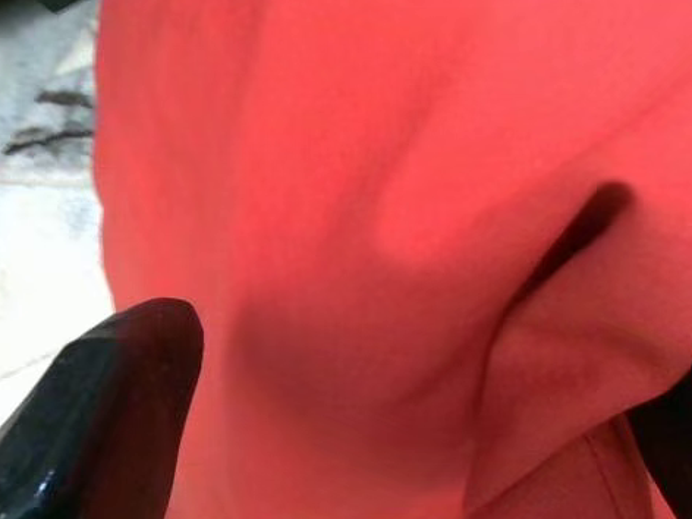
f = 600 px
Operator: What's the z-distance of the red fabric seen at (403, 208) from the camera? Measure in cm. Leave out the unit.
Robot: 8.1
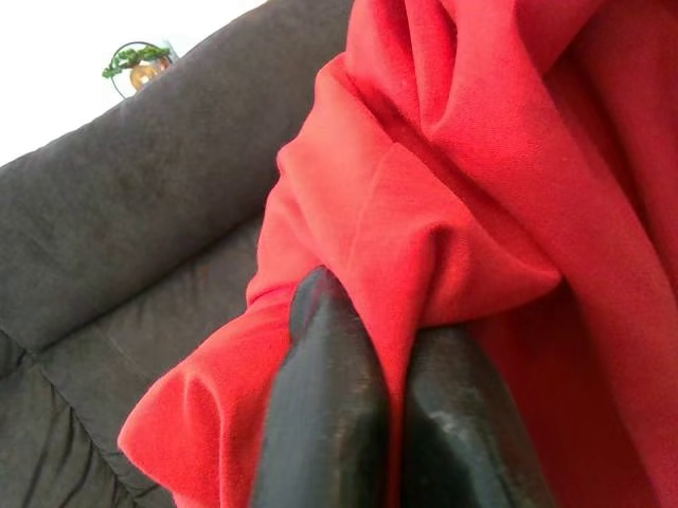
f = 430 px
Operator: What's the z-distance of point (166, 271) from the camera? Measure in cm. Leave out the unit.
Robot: 49.8
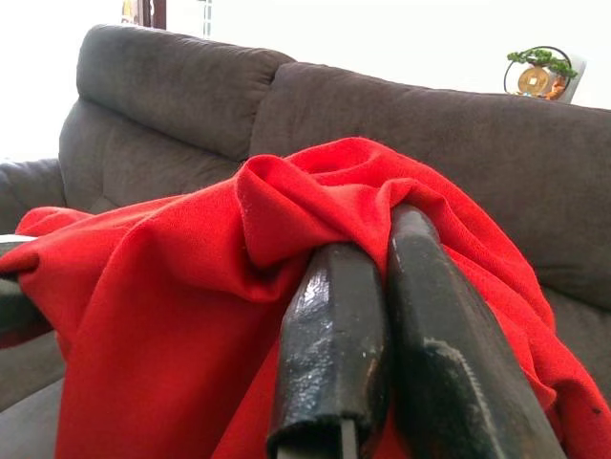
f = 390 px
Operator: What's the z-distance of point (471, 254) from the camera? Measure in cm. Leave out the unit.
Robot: 10.8
